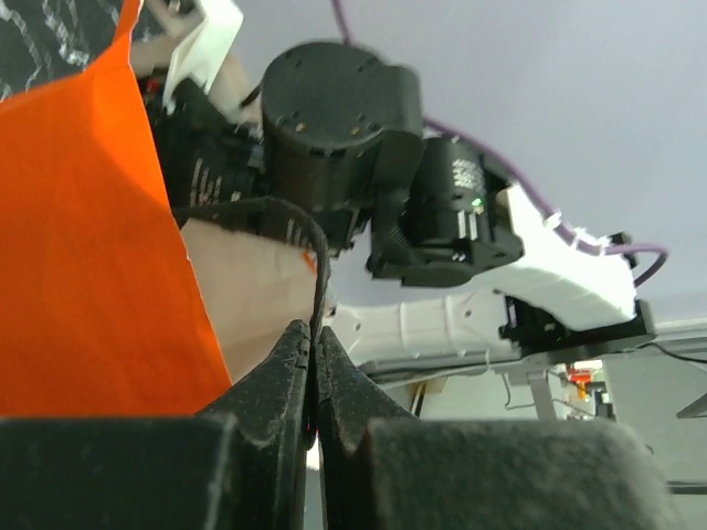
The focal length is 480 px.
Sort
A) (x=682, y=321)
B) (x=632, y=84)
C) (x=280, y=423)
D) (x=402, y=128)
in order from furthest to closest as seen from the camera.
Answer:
1. (x=682, y=321)
2. (x=632, y=84)
3. (x=402, y=128)
4. (x=280, y=423)

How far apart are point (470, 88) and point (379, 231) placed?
484mm

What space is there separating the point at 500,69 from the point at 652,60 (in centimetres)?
16.9

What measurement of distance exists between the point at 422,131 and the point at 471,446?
0.622ft

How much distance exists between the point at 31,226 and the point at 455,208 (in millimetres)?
207

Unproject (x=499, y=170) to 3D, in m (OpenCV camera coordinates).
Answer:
(0.088, -0.057, 0.296)

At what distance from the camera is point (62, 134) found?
18.0 cm

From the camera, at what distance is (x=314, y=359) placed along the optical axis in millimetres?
108

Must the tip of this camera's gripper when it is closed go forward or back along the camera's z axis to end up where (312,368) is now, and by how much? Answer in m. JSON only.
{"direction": "back", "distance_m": 0.044}

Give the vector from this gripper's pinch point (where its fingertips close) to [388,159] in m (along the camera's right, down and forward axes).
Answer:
(0.029, -0.066, 0.068)

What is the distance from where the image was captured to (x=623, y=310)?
1.271ft

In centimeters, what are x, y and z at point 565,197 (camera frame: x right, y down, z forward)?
(30.2, -9.7, 70.6)

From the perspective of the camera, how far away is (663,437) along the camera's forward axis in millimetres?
2665

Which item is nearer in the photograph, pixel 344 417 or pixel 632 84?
pixel 344 417

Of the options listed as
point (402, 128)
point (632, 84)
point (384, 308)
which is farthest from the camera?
point (632, 84)

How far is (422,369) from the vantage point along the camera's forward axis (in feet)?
1.751

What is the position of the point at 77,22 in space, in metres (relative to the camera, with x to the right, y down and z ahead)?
(-0.294, -0.259, 0.486)

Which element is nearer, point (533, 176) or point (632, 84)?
point (632, 84)

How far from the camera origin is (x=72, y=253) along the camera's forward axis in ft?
0.665

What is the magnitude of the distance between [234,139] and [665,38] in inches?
22.12

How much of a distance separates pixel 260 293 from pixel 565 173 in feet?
1.809

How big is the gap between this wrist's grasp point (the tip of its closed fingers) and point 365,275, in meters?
0.728

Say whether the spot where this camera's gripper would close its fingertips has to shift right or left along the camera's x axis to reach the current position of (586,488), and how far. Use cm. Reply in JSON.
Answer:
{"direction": "right", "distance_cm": 2.8}

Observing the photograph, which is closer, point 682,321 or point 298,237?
point 298,237

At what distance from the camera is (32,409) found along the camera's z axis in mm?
254

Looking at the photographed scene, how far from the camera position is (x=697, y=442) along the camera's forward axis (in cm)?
263.1

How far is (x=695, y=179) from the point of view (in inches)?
25.61
